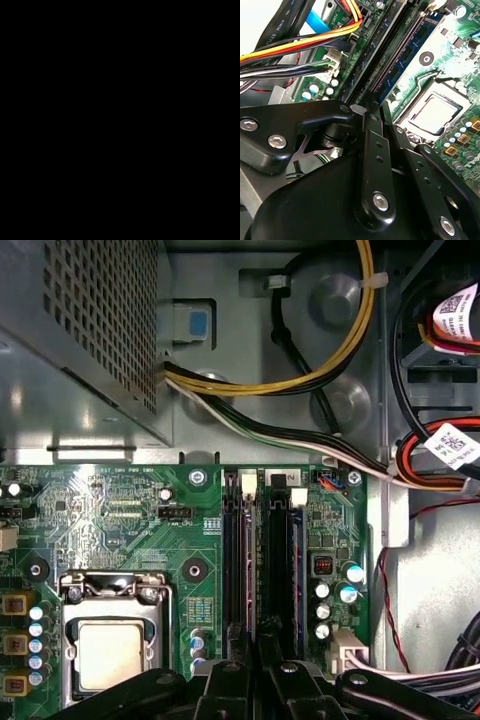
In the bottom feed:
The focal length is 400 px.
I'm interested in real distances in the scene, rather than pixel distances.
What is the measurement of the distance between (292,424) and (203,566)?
0.08m

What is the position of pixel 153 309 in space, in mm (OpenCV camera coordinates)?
(-33, -65, 151)

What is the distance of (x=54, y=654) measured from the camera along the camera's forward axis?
177mm

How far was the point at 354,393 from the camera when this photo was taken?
0.20 meters

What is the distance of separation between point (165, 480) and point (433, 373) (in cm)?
13.7

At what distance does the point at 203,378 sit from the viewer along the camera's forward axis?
169mm

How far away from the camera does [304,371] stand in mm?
193

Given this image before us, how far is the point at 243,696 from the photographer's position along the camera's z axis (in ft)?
0.29

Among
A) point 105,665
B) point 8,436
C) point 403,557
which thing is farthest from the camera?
point 403,557

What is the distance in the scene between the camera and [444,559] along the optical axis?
199 millimetres

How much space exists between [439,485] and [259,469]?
7.6 centimetres

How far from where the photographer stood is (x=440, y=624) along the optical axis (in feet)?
0.65

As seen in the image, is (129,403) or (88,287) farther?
(129,403)

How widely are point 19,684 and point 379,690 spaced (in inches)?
6.33

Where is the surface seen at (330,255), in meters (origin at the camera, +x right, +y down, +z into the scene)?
(0.045, -0.111, 0.197)

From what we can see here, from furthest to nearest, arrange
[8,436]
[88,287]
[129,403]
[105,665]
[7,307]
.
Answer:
1. [105,665]
2. [8,436]
3. [129,403]
4. [88,287]
5. [7,307]

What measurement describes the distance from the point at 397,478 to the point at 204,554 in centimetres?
9.2

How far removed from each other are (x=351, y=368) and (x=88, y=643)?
0.18 meters

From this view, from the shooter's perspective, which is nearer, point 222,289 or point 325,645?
point 325,645

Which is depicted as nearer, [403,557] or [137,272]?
[137,272]

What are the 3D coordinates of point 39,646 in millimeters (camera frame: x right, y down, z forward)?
(-90, 75, 172)

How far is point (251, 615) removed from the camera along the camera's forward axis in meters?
0.17

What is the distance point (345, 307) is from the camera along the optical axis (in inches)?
7.76
